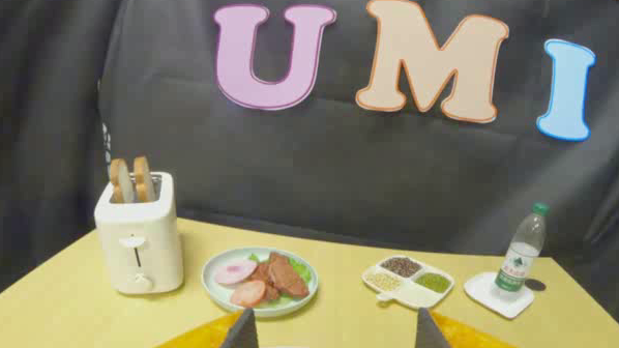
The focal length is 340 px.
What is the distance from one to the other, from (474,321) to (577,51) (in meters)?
0.837

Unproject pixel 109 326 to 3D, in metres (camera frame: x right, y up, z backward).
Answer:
(-0.312, -0.253, -0.396)

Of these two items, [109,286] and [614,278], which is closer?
[109,286]

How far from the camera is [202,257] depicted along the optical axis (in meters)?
0.654

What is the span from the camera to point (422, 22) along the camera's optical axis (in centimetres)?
70.2

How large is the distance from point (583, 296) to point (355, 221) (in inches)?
24.46

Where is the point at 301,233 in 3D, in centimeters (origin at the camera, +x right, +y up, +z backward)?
(-2.3, -18.2, -89.5)

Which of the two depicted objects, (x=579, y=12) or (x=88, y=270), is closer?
(x=88, y=270)

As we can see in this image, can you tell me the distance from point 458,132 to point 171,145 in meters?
0.744

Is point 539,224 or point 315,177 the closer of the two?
point 539,224

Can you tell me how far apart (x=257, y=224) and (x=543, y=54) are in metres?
0.933

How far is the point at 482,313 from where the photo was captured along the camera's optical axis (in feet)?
1.692

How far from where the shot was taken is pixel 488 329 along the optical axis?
1.526ft

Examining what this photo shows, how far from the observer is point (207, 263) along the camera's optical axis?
1.908ft

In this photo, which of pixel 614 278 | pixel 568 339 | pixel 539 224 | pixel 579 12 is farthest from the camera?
pixel 614 278

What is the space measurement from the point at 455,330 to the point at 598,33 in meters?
1.061

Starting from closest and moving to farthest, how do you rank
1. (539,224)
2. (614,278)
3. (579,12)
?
(539,224)
(579,12)
(614,278)

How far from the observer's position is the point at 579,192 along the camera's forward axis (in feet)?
2.487

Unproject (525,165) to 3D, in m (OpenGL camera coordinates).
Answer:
(0.568, 0.033, -0.770)

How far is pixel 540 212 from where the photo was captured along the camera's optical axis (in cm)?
52.9

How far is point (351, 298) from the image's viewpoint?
22.08 inches

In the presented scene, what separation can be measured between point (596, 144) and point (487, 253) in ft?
1.645

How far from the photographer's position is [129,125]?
862 mm
